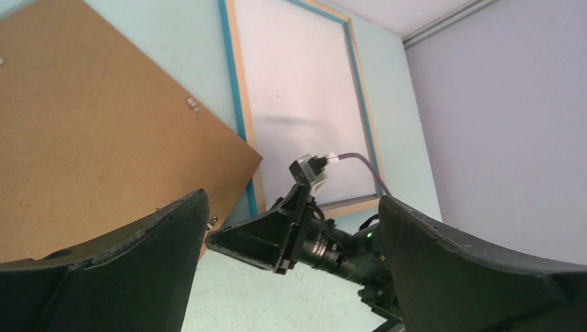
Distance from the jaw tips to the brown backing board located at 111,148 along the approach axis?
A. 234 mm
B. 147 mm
B
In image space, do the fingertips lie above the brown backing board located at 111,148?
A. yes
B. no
B
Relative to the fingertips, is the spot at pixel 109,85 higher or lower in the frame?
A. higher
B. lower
A
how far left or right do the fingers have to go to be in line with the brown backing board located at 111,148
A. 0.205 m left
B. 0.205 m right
A
